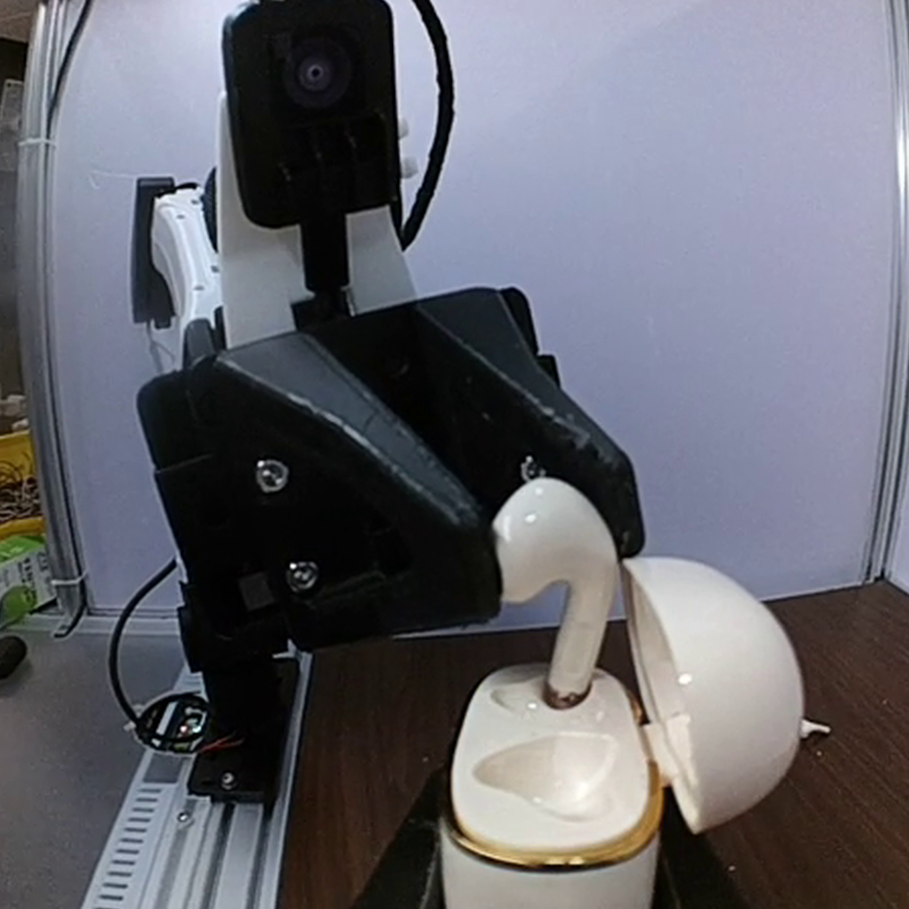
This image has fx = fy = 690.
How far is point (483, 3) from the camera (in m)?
0.620
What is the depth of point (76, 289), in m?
0.597
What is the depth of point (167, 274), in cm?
40.7
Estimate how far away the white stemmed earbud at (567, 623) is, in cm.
9.2
